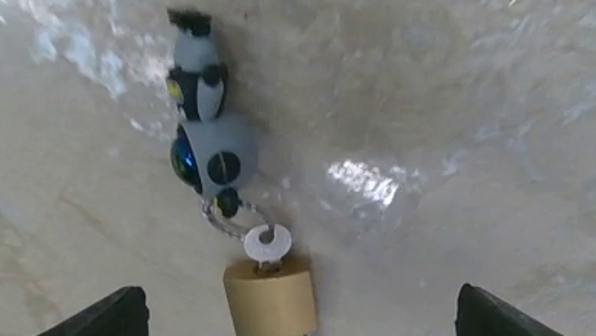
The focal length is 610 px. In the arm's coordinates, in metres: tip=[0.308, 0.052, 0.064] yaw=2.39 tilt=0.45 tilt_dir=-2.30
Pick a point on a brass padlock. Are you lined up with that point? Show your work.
Brass padlock: pixel (271, 299)
Spot straight below the gripper: (304, 206)
Error right in the image ≈ -0.011 m
Error up in the image ≈ -0.029 m
Image right, in the arm's axes = (cos(yaw), sin(yaw)) = (cos(2.39), sin(2.39)) = (-0.731, 0.683)
Image up, in the arm's axes = (-sin(yaw), cos(yaw)) = (-0.683, -0.731)
Move = error right · image right + error up · image up = -0.011 · (-0.731, 0.683) + (-0.029) · (-0.683, -0.731) = (0.028, 0.014) m
Goal = tip + move = (0.308, 0.052) + (0.028, 0.014) = (0.336, 0.066) m
Length of the move = √(0.028² + 0.014²) = 0.031 m
Lined up (within 0.02 m)? 0.031 ≥ 0.02, so no
